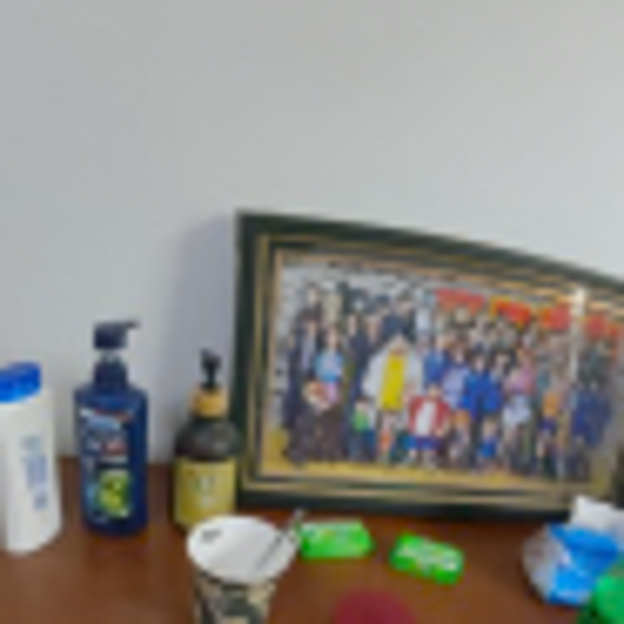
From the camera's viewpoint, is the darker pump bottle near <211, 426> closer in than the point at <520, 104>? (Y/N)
Y.

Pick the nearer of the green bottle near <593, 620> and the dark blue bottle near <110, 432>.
That would be the green bottle.

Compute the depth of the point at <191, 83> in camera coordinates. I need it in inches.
The camera is 26.0 in from the point at <191, 83>.

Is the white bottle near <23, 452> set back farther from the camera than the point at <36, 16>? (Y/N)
N.

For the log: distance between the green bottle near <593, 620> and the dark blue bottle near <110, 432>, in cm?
It's about 49.2 cm.

